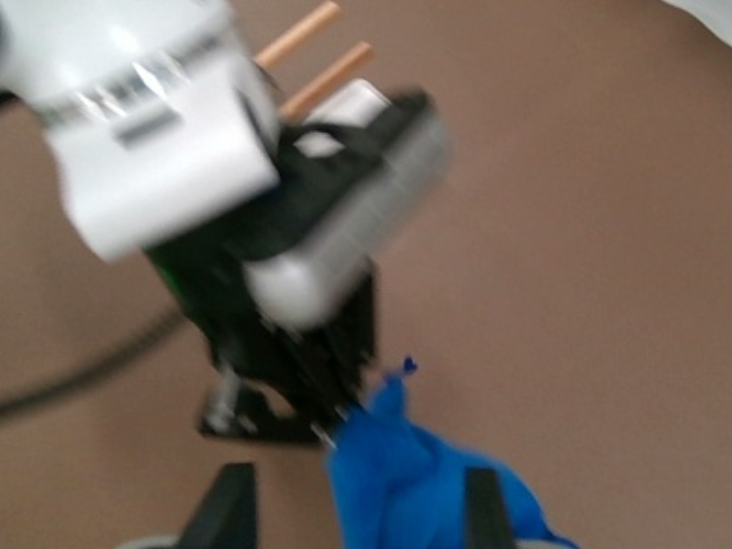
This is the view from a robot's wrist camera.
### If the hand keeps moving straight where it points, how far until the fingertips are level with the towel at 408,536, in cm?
Close to 10.0 cm.

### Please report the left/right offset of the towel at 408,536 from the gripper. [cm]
Best guess: 1.1 cm right.

